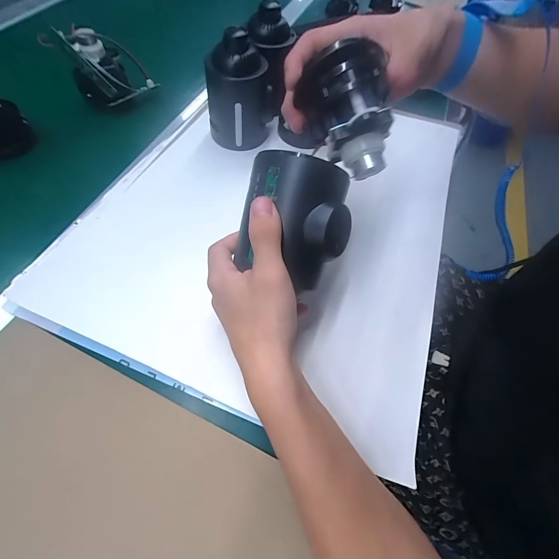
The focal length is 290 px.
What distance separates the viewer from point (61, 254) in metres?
0.303

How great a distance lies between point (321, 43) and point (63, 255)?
306mm

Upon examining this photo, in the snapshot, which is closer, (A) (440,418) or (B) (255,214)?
(B) (255,214)

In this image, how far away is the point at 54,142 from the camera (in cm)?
40.8

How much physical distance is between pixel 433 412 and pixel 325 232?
281mm

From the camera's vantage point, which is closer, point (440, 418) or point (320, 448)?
point (320, 448)

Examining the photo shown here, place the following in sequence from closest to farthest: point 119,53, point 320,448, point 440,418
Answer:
point 320,448
point 440,418
point 119,53

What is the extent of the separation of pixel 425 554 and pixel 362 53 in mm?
320

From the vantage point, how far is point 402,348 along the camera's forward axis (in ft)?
0.942

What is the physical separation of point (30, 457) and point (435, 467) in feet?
1.921

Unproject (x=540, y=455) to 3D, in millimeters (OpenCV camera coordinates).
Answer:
(234, 157, 263)

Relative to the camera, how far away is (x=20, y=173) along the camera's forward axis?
39.7 centimetres

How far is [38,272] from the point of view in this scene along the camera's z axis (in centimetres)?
28.9

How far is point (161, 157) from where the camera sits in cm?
39.3

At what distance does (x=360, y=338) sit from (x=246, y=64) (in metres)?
0.328

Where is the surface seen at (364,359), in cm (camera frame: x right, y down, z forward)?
(8.2, 7.6, 28.2)

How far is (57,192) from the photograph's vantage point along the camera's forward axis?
434 millimetres

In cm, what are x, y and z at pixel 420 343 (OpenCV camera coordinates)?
(13.8, 6.3, 28.8)

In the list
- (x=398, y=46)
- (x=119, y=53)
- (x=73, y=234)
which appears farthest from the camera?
(x=119, y=53)

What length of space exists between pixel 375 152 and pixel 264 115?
245 mm

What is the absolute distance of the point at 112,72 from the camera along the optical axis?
1.342ft

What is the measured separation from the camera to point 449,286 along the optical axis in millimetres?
398
